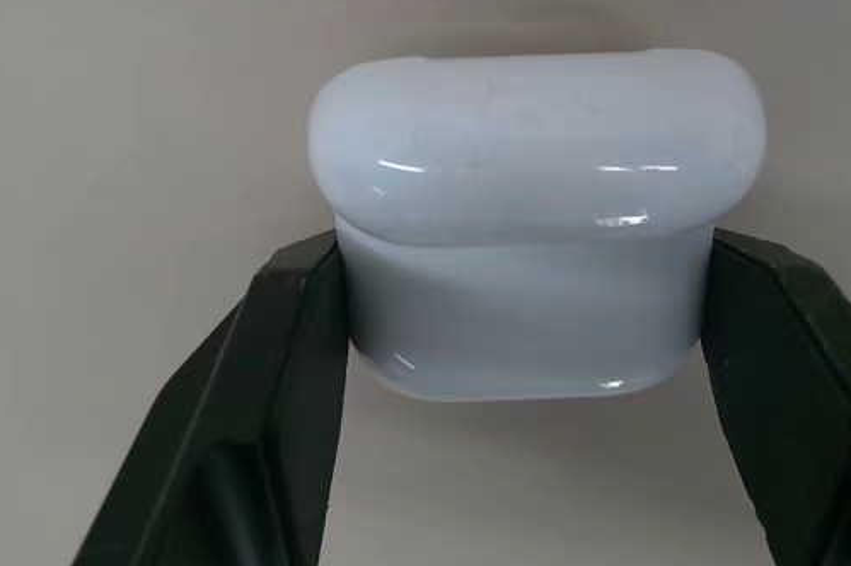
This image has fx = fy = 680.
* **pixel of the white case:** (531, 220)
